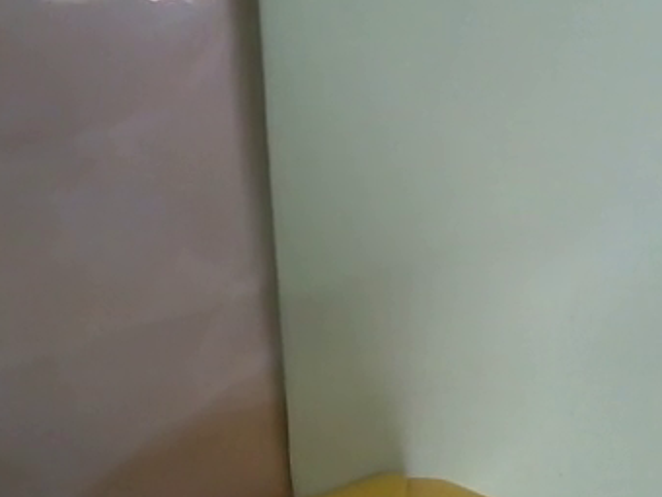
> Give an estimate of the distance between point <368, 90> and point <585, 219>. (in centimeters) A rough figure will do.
4 centimeters
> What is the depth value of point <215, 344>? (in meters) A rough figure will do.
0.07 meters
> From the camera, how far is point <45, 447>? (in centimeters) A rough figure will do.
7 centimeters
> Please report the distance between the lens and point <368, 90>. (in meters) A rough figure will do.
0.07 meters
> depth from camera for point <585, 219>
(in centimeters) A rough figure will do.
9 centimeters
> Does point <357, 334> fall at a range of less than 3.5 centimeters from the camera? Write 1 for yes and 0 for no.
0
